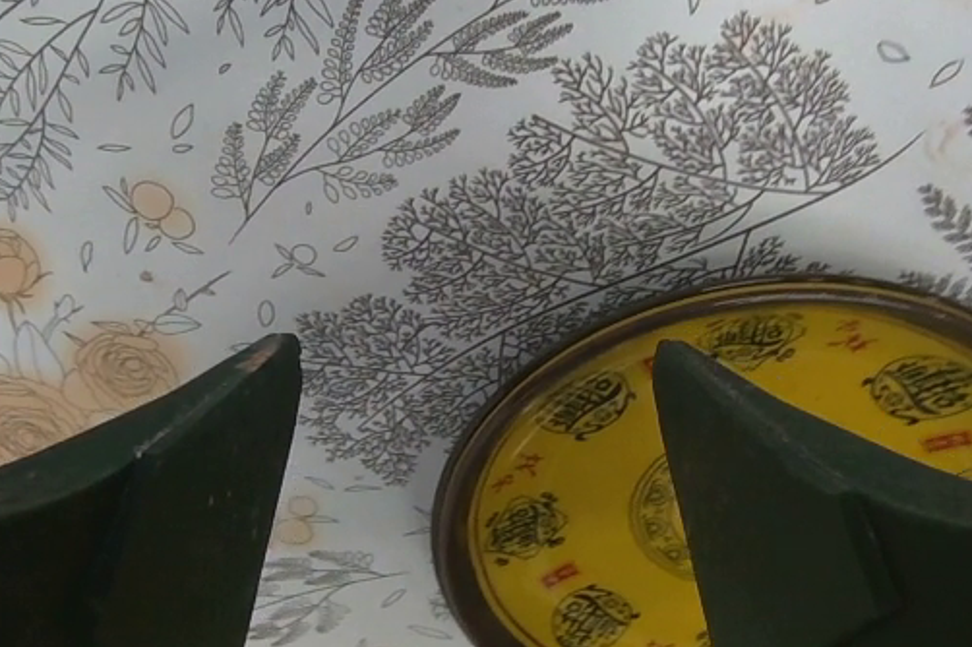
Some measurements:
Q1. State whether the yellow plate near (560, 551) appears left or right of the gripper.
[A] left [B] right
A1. B

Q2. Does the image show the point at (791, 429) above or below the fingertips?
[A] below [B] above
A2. A

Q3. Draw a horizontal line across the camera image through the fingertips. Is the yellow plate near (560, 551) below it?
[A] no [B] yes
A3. B

